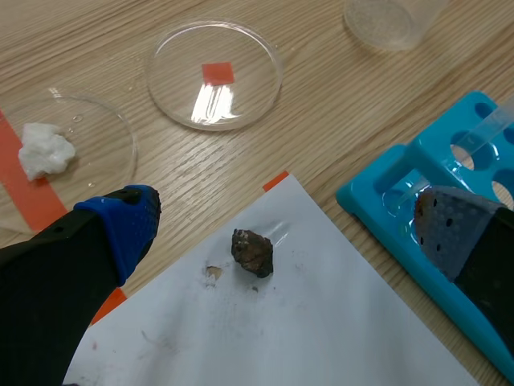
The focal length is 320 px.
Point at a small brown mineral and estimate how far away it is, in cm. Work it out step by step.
Location: (253, 253)
Edges: (231, 253), (272, 253)
Size in pixels = 272 - 231 = 41 px
Actual size ≈ 2.1 cm
Depth = focal length · actual size / size in pixels = 320 · 2.1 / 41 = 16.4 cm
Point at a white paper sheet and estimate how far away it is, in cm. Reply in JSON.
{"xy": [321, 338], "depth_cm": 16.4}
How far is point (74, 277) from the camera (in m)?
0.074
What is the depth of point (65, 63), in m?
0.210
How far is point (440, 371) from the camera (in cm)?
16.4
